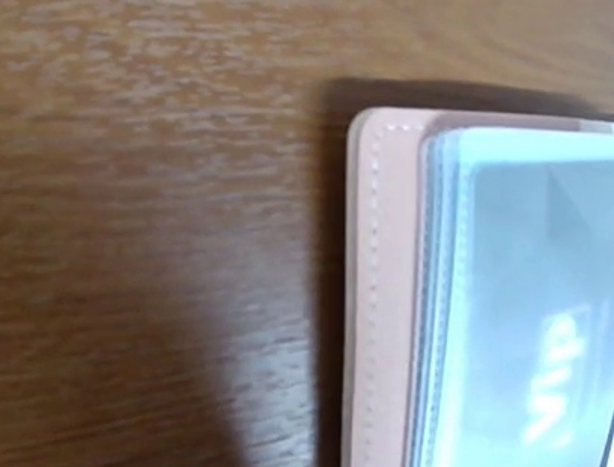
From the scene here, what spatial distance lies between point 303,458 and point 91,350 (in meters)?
0.041

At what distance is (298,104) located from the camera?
9.5 centimetres

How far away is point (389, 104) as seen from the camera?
10.3 cm

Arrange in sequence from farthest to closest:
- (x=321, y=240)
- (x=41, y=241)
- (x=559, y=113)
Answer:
1. (x=559, y=113)
2. (x=321, y=240)
3. (x=41, y=241)

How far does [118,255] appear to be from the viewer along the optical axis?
85 mm

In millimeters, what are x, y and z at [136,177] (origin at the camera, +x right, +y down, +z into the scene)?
(-23, -8, 85)

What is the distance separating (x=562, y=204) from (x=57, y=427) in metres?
0.084

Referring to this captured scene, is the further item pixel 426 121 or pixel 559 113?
pixel 559 113

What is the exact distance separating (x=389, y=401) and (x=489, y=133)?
0.135 ft

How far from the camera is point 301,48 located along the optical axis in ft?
0.311

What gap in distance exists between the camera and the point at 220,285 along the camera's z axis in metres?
0.093

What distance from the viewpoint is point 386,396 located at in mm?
90

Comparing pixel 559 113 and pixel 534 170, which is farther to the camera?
pixel 559 113

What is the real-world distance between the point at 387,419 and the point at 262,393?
0.068ft

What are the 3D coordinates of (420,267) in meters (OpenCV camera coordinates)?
(0.016, 0.005, 0.086)

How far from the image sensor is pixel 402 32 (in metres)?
0.103

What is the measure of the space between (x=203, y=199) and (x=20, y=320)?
0.102 ft

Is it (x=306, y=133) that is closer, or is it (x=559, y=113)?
(x=306, y=133)

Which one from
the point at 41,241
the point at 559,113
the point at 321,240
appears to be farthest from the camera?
the point at 559,113

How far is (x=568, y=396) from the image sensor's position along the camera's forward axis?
4.10 inches

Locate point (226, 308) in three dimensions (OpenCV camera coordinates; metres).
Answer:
(-0.012, 0.011, 0.094)

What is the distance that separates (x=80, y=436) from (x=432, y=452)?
53mm

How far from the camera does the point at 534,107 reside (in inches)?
4.72
